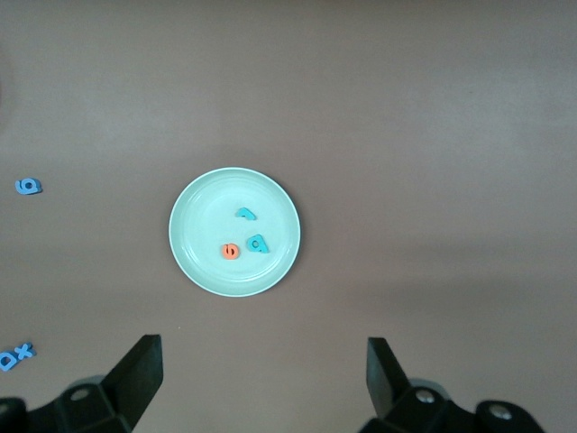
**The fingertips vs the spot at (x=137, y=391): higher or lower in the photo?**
In the photo, the fingertips appear higher than the spot at (x=137, y=391).

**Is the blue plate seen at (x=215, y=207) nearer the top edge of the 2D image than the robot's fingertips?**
Yes.

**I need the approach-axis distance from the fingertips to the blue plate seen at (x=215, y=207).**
The blue plate seen at (x=215, y=207) is 15.2 in ahead.

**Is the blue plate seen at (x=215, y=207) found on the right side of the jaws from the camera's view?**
No.

